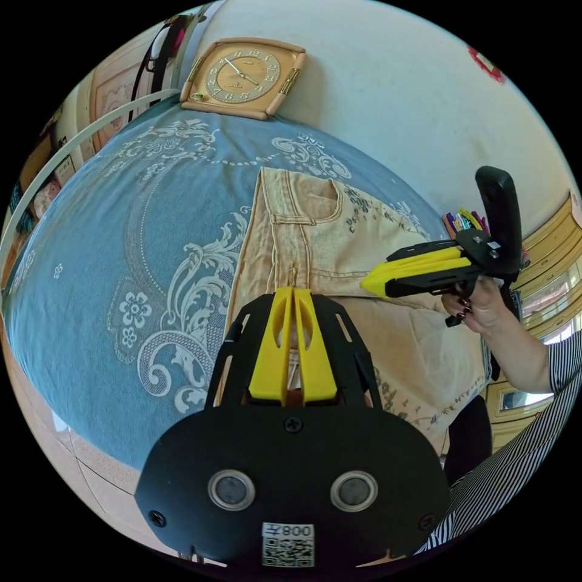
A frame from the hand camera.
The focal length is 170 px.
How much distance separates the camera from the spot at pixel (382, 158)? about 681 mm
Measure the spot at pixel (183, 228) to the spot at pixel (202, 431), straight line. about 275 mm
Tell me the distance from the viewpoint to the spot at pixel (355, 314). about 262 mm
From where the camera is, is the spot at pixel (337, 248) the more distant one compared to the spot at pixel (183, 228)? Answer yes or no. yes
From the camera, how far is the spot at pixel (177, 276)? about 198 mm
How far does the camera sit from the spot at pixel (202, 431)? about 42 mm
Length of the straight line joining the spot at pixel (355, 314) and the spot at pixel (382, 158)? about 980 mm
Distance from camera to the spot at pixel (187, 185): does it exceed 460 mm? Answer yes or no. no
